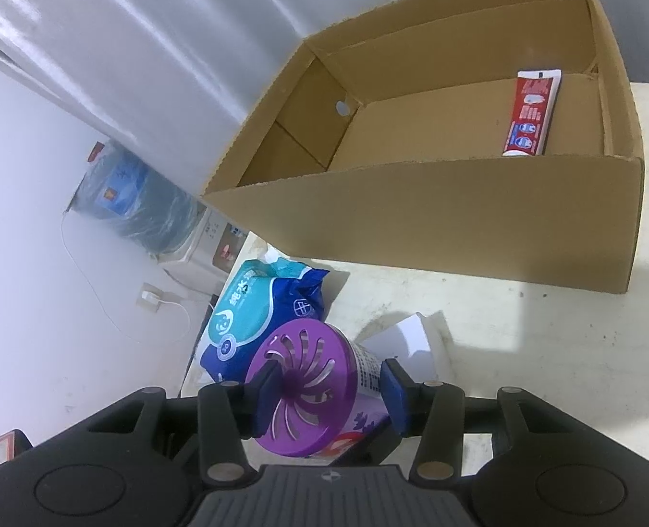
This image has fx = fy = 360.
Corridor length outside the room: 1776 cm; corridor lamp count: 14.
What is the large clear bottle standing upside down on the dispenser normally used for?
Supplying drinking water
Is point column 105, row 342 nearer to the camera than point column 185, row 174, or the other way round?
point column 185, row 174
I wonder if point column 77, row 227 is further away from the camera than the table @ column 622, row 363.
Yes.
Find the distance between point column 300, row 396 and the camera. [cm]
15
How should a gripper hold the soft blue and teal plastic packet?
Grip it gently but securely so the soft packet isn't squashed or torn.
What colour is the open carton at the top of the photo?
The open carton is brown.
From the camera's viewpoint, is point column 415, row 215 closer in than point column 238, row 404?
No.
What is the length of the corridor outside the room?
The corridor outside the room is 1776 cm long.
